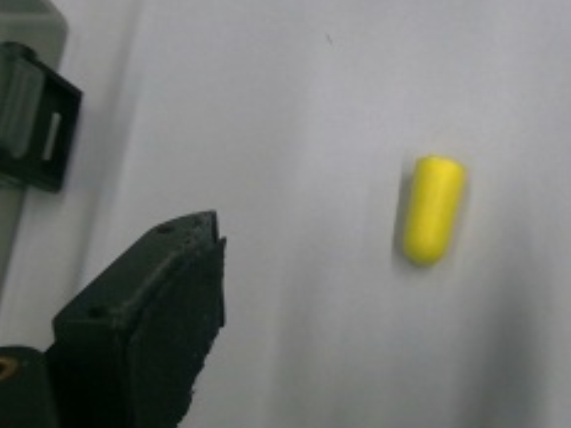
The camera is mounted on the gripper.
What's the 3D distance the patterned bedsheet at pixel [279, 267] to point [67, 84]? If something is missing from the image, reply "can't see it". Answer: can't see it
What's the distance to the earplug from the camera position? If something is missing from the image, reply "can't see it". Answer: 12.1 cm
